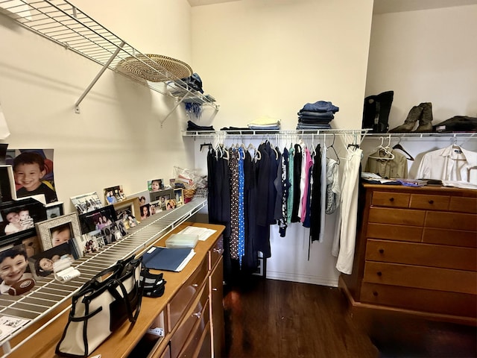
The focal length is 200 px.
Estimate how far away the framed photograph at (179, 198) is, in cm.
167.1
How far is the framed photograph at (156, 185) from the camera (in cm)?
150.0
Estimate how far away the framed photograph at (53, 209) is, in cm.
82.2
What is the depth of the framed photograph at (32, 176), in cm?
76.5
